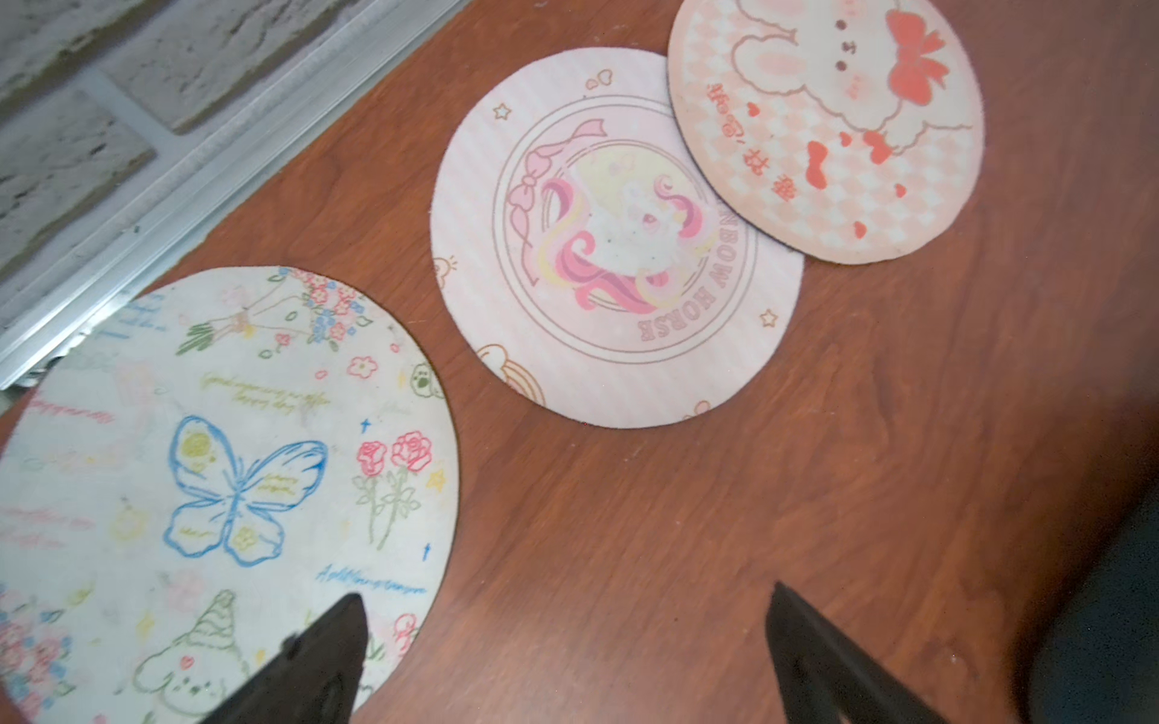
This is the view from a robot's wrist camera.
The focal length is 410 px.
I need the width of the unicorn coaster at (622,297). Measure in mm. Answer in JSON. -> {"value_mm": 134}
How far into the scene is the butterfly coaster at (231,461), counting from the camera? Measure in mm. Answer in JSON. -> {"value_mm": 160}
